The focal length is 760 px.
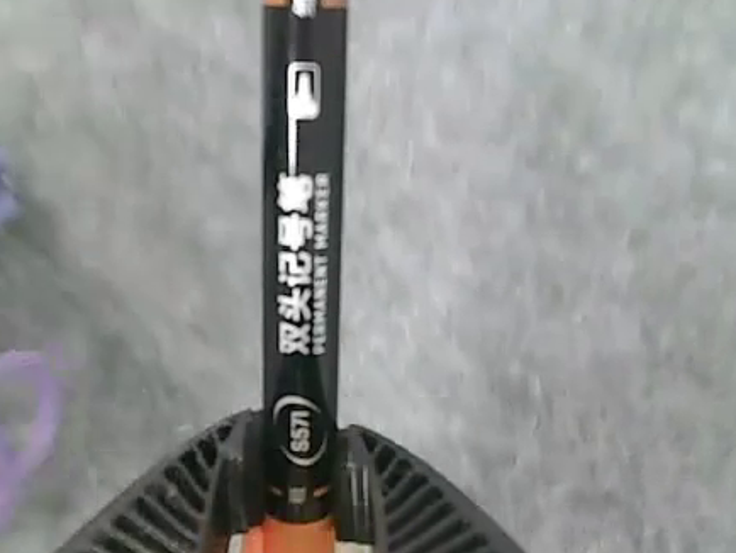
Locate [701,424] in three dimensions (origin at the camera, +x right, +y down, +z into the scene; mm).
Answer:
(105, 47, 242)

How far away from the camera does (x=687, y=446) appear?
239 mm

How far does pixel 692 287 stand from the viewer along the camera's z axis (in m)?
0.256

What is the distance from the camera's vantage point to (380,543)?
100 millimetres

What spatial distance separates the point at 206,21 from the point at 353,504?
0.201 m

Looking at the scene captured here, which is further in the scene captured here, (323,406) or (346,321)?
(346,321)

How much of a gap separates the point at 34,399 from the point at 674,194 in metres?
0.217

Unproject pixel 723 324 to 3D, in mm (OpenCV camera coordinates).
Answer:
(117, 16, 253)

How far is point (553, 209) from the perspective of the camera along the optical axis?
0.260m

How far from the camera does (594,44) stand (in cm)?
28.1

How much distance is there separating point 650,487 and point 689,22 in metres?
0.170

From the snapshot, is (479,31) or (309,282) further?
(479,31)

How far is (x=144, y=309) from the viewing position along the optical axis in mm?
235

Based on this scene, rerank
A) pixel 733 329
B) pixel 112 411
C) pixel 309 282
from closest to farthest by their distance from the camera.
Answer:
pixel 309 282, pixel 112 411, pixel 733 329

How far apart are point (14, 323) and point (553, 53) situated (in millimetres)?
202

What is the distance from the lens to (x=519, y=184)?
0.261 m

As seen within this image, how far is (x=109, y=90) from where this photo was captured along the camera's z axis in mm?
255

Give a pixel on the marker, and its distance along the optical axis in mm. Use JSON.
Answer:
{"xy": [301, 248], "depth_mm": 107}
